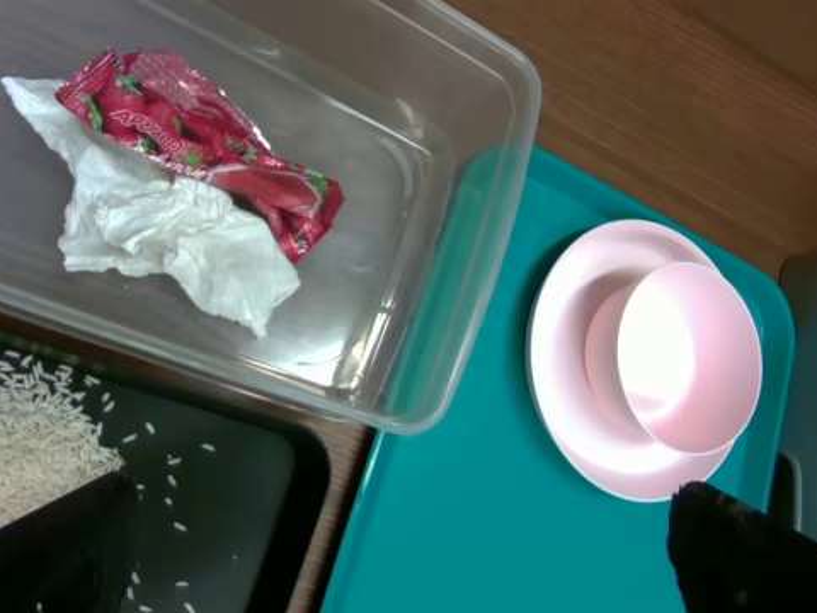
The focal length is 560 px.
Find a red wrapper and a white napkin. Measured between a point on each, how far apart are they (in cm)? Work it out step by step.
Red wrapper: pixel (140, 96), depth ~ 25.2 cm
White napkin: pixel (155, 222), depth ~ 25.6 cm
Gap in the image plane ~ 5.8 cm
Depth gap = 25.6 - 25.2 = 0.4 cm
Straight-line distance = sqrt(gap in the image plane**2 + depth gap**2) = sqrt(5.8**2 + 0.4**2) = 5.8 cm
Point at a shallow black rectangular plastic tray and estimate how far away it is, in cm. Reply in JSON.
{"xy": [249, 491], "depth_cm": 29.2}
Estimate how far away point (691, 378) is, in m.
0.401
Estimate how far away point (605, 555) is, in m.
0.365
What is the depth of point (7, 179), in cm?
26.9
